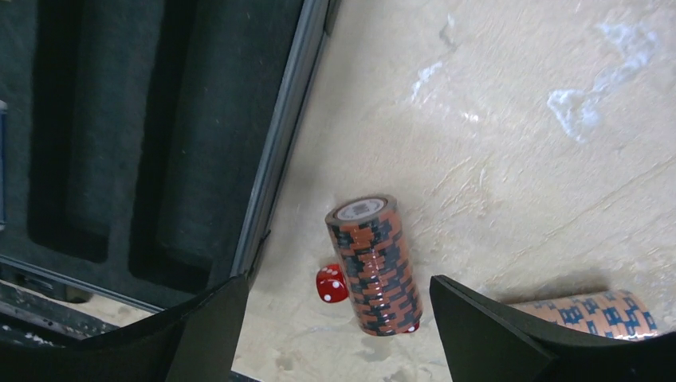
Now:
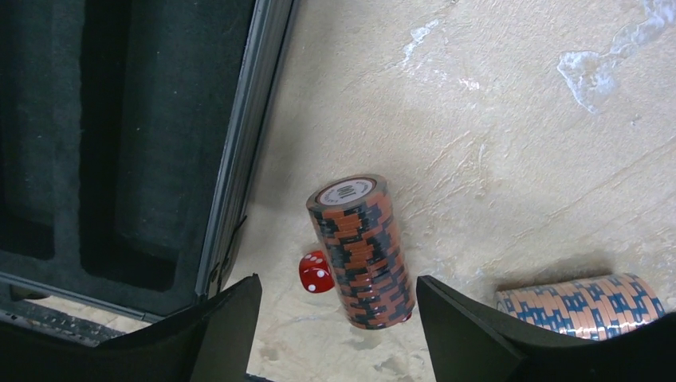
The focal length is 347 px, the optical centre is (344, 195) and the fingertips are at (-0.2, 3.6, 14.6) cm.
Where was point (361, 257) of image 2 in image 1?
[373, 267]
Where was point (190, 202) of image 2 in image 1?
[225, 215]
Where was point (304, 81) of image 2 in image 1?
[325, 113]
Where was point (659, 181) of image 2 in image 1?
[646, 204]
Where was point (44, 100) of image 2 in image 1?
[110, 128]
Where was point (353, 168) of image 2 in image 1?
[367, 189]
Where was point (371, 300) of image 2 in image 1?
[381, 307]
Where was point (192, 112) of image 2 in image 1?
[230, 138]
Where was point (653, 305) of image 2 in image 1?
[644, 318]
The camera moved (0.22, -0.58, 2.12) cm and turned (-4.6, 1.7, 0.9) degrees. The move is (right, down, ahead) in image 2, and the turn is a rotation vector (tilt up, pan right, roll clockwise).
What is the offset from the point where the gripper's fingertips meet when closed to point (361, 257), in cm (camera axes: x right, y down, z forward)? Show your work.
Same point in image 1: (373, 267)
Lens distortion: small
Without the rotation = (373, 267) rotated by (4.6, -1.7, -0.9) degrees = (363, 238)
Disparity in y = 238 - 257 = -19 px
Pixels from centre = 238 - 195 = 43 px
Depth = (focal length * move down - pixels from centre * move ahead) / disparity = (347 * (-0.58) - 43 * 2.12) / (-19) = (-201.26 - 91.16) / (-19) = -292.42 / (-19) = 15.4 cm
Right of the camera = (x - centre x) * depth / focal length = (361 - 344) * 15.4 / 347 = 0.8 cm
Down from the camera = (y - centre y) * depth / focal length = (257 - 195) * 15.4 / 347 = 2.8 cm
Offset = (right, down, depth) - fingertips = (0.8, 2.8, 15.4) - (-0.2, 3.6, 14.6) = (1.0, -0.8, 0.8) cm
Is that point where the fingertips would close? maybe
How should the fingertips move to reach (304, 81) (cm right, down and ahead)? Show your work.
Same point in image 1: (325, 113)
Lens distortion: small
Without the rotation = (325, 113) rotated by (4.6, -1.7, -0.9) degrees = (313, 83)
Disparity in x = 313 - 304 = 9 px, too small to triangulate
Depth ≈ 16.7 cm
Right of the camera = (x - centre x) * depth / focal length = (304 - 344) * 16.7 / 347 = -1.9 cm
Down from the camera = (y - centre y) * depth / focal length = (81 - 195) * 16.7 / 347 = -5.5 cm
Offset = (right, down, depth) - fingertips = (-1.9, -5.5, 16.7) - (-0.2, 3.6, 14.6) = (-1.7, -9.1, 2.1) cm
Is that point where the fingertips would close? no
